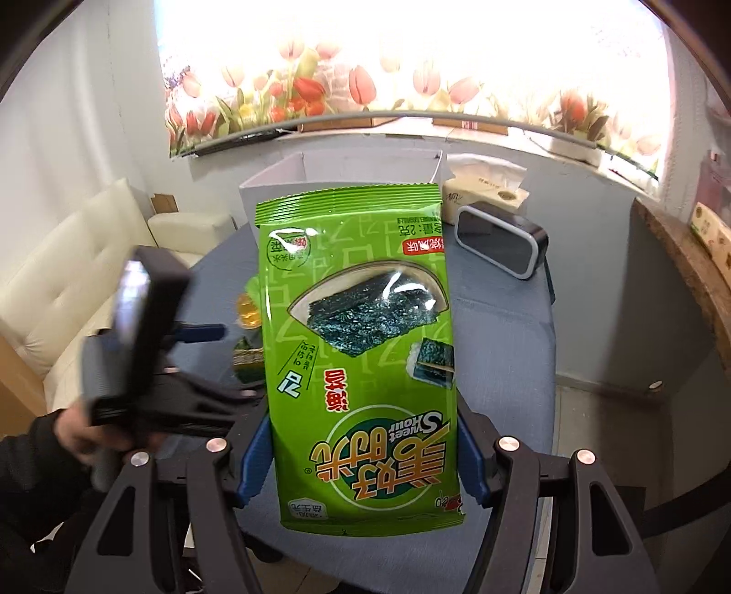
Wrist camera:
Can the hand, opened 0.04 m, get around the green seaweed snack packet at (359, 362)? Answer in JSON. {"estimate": false}
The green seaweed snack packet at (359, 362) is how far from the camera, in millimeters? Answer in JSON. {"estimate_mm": 96}
